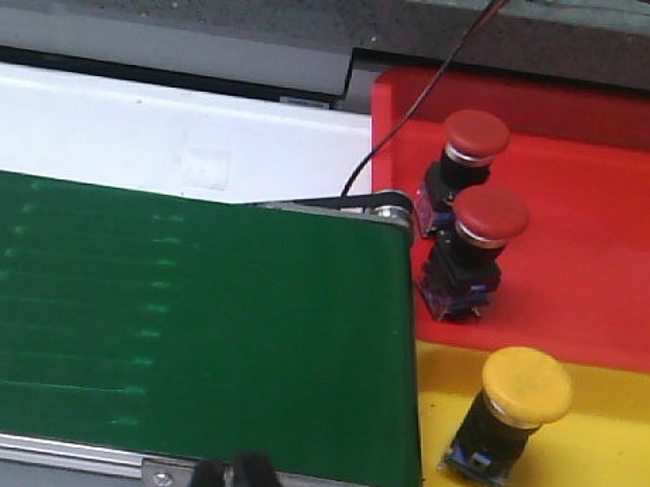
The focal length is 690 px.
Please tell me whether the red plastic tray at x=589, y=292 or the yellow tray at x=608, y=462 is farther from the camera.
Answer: The red plastic tray.
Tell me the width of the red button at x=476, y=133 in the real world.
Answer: 3.5 cm.
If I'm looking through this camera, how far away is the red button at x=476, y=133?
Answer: 39.5 cm.
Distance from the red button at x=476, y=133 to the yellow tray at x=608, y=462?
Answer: 18.9 cm.
